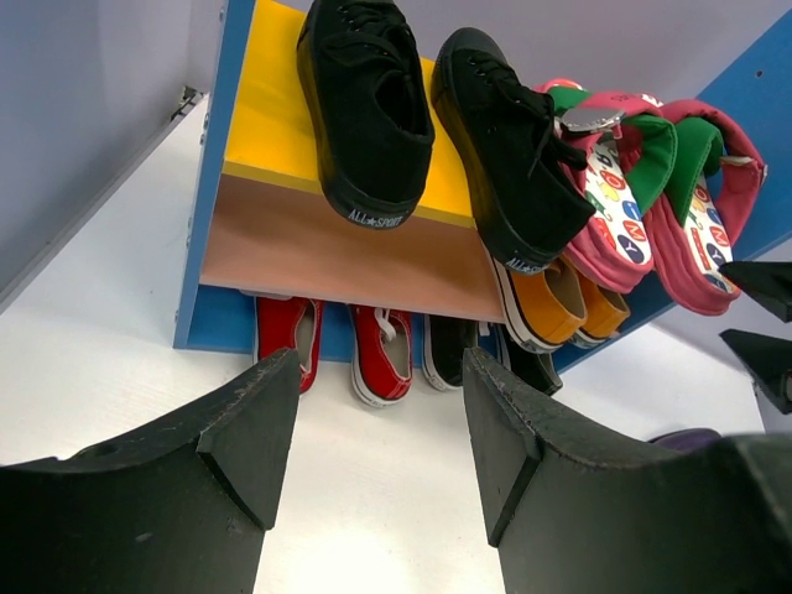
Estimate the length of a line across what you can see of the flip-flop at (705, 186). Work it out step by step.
Physical span ≈ 18.2 cm
Opposite edges: (687, 307), (718, 110)
Span in the image = √((718 - 687)² + (307 - 110)²) = 199 px
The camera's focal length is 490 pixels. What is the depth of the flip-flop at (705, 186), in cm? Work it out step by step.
Depth = focal length · physical span / span in the image = 490 · 18.2 / 199 = 44.8 cm
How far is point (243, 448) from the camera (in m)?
0.10
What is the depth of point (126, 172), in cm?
58.2
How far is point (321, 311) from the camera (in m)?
0.52
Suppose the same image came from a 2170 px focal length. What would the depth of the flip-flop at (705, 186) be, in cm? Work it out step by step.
Depth = focal length · physical span / span in the image = 2170 · 18.2 / 199 = 198.5 cm
